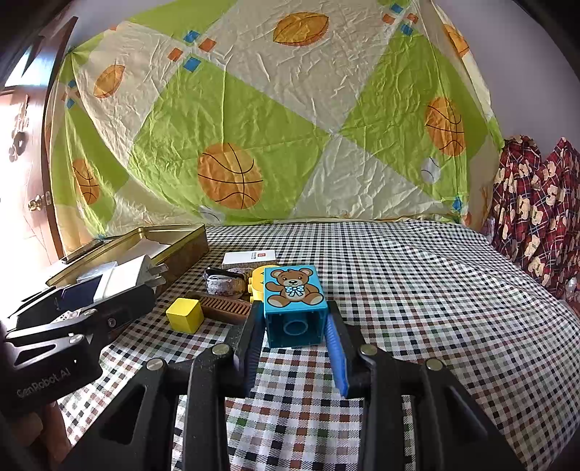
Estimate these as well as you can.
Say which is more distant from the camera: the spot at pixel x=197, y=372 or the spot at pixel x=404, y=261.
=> The spot at pixel x=404, y=261
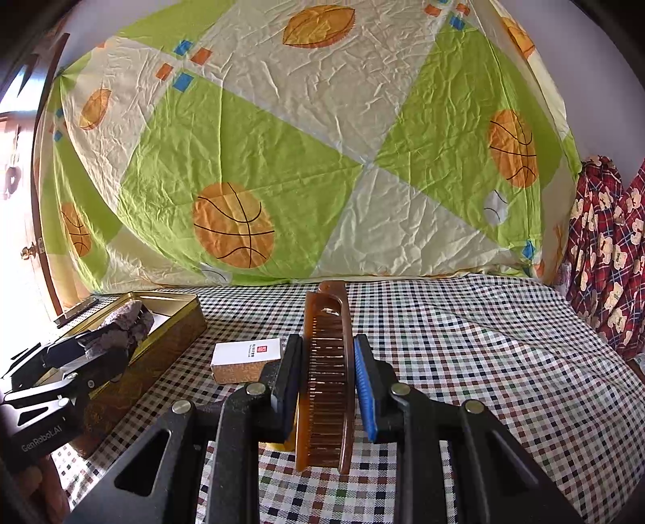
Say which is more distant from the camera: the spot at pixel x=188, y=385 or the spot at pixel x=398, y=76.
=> The spot at pixel x=398, y=76
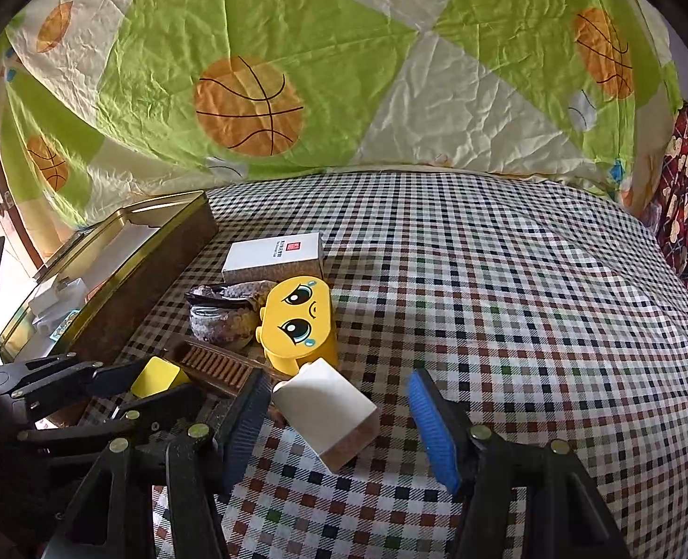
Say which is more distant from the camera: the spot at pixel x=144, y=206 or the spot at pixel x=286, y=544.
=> The spot at pixel x=144, y=206
